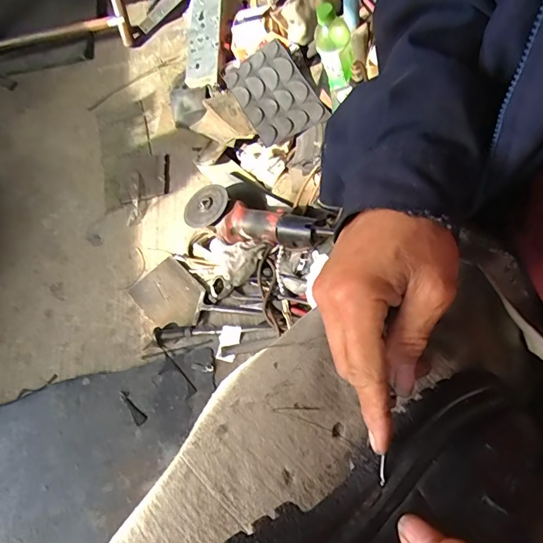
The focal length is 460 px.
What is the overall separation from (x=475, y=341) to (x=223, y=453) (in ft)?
0.61

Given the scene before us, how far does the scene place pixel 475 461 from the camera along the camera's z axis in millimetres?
256

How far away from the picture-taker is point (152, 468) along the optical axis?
2.289ft

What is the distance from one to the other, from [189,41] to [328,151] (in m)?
0.67

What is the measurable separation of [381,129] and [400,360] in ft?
0.46

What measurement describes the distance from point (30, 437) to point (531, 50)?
812 millimetres

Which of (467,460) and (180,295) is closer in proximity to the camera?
(467,460)

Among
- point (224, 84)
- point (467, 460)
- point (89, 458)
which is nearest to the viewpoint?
point (467, 460)

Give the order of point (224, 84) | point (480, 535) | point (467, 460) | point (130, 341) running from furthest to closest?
point (224, 84) → point (130, 341) → point (467, 460) → point (480, 535)

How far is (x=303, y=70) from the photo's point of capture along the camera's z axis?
84.4 cm

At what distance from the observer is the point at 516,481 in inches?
9.78

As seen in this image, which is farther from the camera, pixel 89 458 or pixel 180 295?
pixel 180 295

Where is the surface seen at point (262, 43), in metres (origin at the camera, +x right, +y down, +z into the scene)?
(-0.016, -0.420, 0.841)

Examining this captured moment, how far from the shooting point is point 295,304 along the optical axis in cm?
77.3

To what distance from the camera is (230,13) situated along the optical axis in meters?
0.87

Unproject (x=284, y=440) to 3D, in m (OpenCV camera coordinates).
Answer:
(0.008, 0.107, 0.288)

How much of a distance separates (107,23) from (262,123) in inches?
12.09

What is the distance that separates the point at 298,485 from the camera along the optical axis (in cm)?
27.9

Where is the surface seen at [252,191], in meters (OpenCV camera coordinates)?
(-0.036, -0.147, 0.837)

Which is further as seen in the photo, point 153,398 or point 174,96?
point 174,96

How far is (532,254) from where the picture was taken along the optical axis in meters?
0.31

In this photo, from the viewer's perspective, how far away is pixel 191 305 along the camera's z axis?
31.86 inches

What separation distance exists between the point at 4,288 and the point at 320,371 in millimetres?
739
